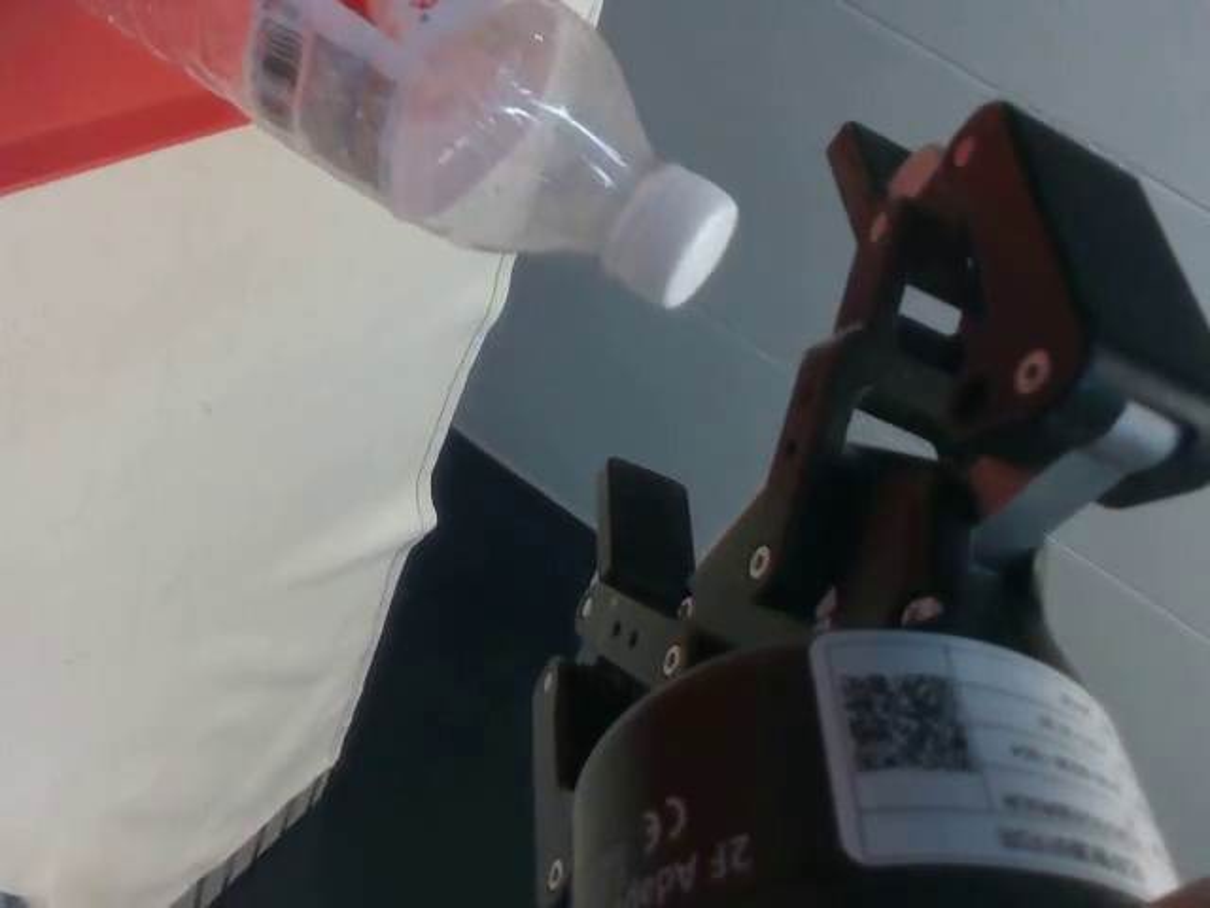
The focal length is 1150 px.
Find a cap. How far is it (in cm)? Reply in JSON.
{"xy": [674, 231], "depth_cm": 27.5}
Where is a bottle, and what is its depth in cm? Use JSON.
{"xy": [488, 123], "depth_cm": 26.5}
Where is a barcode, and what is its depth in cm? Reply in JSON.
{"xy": [278, 46], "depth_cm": 27.8}
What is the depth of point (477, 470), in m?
1.296
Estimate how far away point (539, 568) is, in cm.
126.6
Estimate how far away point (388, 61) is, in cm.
26.6
